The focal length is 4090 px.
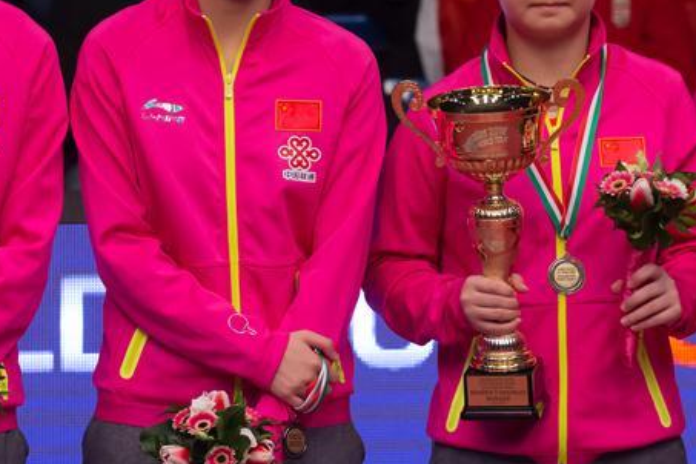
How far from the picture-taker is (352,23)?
1482cm

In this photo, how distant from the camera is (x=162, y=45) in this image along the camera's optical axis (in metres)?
8.20

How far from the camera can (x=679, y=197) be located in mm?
7569

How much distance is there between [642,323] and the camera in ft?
25.5

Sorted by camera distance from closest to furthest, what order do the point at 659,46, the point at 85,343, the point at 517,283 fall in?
1. the point at 517,283
2. the point at 85,343
3. the point at 659,46

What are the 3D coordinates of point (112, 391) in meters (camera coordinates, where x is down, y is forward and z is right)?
(0.31, 7.94, -0.46)

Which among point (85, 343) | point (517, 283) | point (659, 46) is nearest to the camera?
point (517, 283)

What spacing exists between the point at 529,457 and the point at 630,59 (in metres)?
0.93

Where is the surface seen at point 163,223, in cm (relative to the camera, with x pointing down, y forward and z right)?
(-2, 804, -36)

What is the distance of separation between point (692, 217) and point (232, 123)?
3.20ft

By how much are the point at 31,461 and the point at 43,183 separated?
2.23 meters

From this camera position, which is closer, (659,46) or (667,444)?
(667,444)

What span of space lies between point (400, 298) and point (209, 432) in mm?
766

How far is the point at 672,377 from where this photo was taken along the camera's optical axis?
26.7 ft

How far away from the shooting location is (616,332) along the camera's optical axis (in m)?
8.02

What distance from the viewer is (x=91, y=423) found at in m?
8.07

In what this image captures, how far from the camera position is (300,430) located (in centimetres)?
784

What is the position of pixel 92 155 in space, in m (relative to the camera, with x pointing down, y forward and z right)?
(-0.15, 8.05, -0.50)

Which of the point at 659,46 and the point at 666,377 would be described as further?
the point at 659,46

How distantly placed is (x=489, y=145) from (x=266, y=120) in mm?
561

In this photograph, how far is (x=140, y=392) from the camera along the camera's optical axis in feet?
25.9

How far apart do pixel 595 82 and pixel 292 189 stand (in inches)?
26.6
